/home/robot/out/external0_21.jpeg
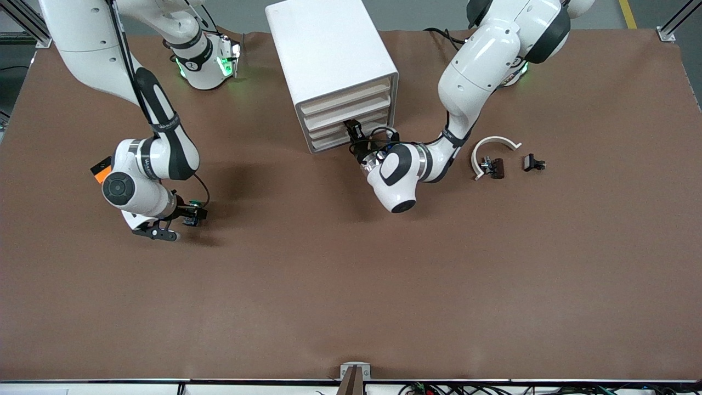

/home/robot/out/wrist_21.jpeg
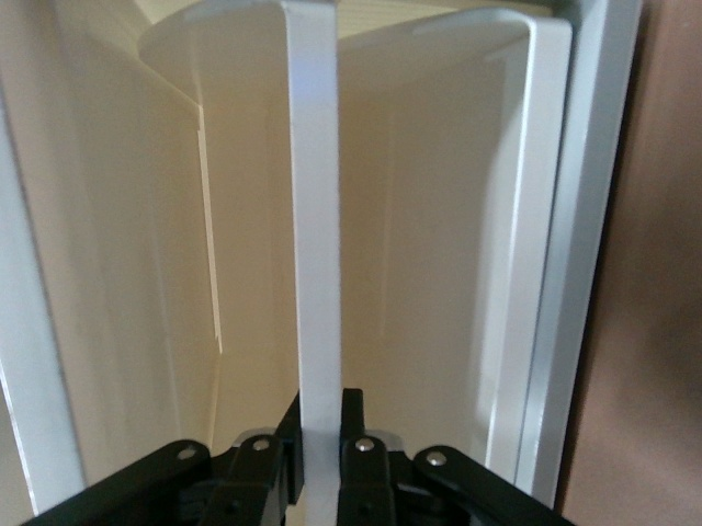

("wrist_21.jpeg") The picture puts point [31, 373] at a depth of 0.10 m.
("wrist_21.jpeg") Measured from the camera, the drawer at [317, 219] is 0.11 m away.
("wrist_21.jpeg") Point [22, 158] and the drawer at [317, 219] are 0.07 m apart.
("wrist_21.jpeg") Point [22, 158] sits 0.09 m from the camera.
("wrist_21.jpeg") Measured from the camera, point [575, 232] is 0.12 m away.
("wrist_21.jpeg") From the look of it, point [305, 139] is 0.11 m from the camera.
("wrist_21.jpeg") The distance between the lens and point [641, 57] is 0.12 m.
